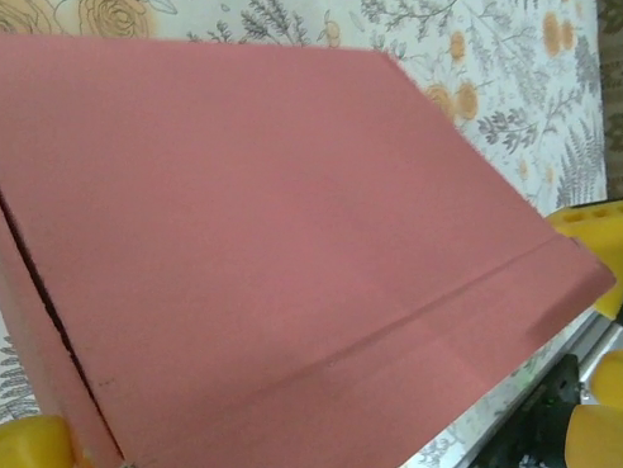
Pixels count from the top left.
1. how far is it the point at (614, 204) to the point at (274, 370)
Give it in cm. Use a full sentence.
Going straight from the point at (614, 204) to the point at (274, 370) covers 19.7 centimetres.
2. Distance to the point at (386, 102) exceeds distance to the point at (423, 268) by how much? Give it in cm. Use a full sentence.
From the camera, the point at (386, 102) is more distant than the point at (423, 268) by 6.6 centimetres.
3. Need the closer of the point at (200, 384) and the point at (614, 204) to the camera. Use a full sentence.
Comparing how far the point at (200, 384) and the point at (614, 204) are from the camera, the nearer is the point at (200, 384).
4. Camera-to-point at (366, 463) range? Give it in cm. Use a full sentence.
The depth of the point at (366, 463) is 10.6 centimetres.
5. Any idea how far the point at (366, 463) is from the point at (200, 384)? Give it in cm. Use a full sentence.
Between the point at (366, 463) and the point at (200, 384), the distance is 4.0 centimetres.
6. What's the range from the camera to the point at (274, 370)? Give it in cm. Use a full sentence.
The camera is separated from the point at (274, 370) by 11.1 centimetres.
